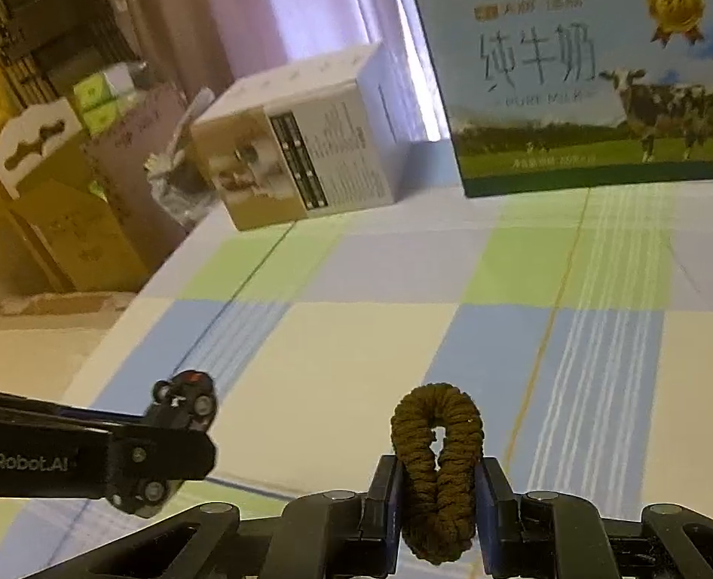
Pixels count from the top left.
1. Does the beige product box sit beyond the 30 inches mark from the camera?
No
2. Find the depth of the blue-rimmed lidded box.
I don't see the blue-rimmed lidded box anywhere in the frame.
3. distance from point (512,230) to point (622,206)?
3.8 inches
